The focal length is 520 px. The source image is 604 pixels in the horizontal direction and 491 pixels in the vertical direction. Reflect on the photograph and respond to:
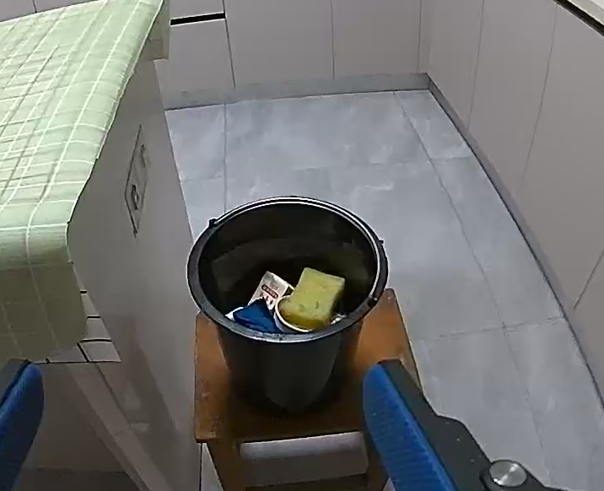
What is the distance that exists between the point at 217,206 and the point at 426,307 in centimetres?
79.4

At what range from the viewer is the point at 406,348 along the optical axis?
0.820 metres

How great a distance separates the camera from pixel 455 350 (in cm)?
132.7

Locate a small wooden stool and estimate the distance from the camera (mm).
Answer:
(216,407), 741 mm

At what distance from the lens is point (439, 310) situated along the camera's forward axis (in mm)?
1425

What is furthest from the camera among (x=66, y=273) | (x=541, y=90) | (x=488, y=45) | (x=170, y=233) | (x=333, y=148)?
(x=333, y=148)

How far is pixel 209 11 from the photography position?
1917mm

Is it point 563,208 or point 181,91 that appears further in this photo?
point 181,91

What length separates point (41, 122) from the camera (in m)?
0.510

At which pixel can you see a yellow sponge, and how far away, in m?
[319,297], 0.714 m

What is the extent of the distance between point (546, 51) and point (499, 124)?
416mm

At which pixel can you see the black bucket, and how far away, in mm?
(287, 348), 571 mm

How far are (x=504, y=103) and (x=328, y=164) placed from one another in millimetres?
695

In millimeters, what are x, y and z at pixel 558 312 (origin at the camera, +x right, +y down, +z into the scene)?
(767, 197, 1390)

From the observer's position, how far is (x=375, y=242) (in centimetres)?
64.4

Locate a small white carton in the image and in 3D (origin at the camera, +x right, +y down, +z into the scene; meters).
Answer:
(271, 290), at (-0.044, 0.065, 0.745)

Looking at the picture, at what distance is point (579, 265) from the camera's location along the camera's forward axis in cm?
124.9

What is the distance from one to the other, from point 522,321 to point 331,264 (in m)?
0.891

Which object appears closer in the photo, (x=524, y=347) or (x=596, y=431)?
(x=596, y=431)

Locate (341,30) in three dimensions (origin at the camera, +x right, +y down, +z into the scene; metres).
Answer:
(0.191, -0.892, 2.048)

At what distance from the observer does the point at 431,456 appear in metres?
0.105
